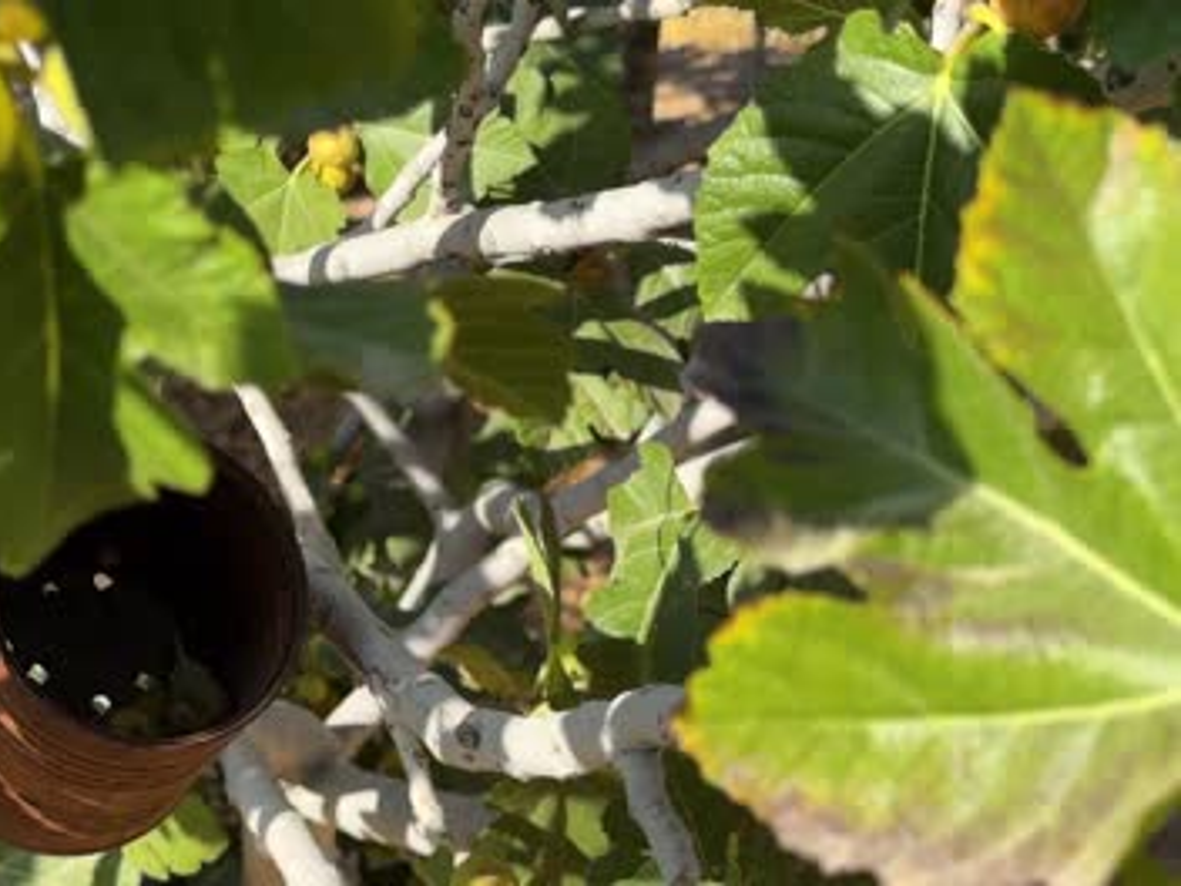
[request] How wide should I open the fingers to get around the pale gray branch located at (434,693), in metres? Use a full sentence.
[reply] To grasp the pale gray branch located at (434,693), the gripper must open about 0.024 metres.
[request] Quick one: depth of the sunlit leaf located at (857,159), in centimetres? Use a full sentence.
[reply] The range from the camera to the sunlit leaf located at (857,159) is 127.8 centimetres.
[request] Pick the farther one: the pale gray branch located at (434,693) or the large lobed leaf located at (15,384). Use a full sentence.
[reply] Of the pair the pale gray branch located at (434,693) and the large lobed leaf located at (15,384), the one farther out is the pale gray branch.
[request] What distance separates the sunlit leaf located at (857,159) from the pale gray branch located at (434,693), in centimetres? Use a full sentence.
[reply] The estimated distance from the pale gray branch located at (434,693) to the sunlit leaf located at (857,159) is 28.0 centimetres.
